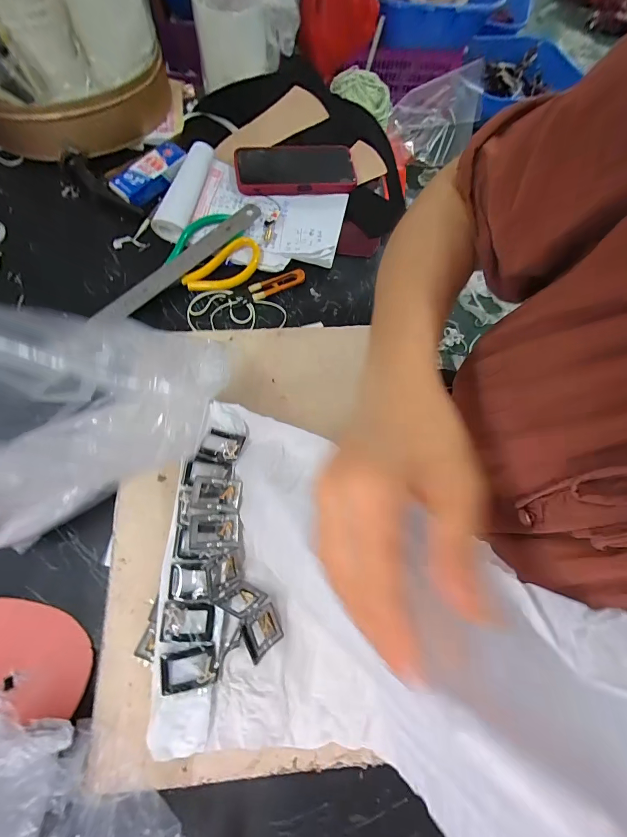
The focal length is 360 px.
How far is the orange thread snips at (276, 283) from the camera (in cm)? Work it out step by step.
Edge pixels: (250, 295), (305, 275)
Physical size ≈ 7.4 cm
Apparent size = √((305 - 250)² + (295 - 275)²) = 59 px
Distance from the camera = focal length × physical size / apparent size = 360 × 7.4 / 59 = 45.2 cm
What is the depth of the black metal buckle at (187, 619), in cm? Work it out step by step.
Edge pixels: (160, 622), (215, 621)
Physical size ≈ 4.4 cm
Apparent size = √((215 - 160)² + (622 - 621)²) = 55 px
Distance from the camera = focal length × physical size / apparent size = 360 × 4.4 / 55 = 28.8 cm
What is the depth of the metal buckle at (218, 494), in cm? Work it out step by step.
Edge pixels: (189, 493), (241, 497)
Physical size ≈ 4.7 cm
Apparent size = √((241 - 189)² + (497 - 493)²) = 52 px
Distance from the camera = focal length × physical size / apparent size = 360 × 4.7 / 52 = 32.5 cm
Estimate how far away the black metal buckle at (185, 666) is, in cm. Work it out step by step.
Edge pixels: (160, 676), (218, 662)
Physical size ≈ 4.7 cm
Apparent size = √((218 - 160)² + (676 - 662)²) = 60 px
Distance from the camera = focal length × physical size / apparent size = 360 × 4.7 / 60 = 28.2 cm
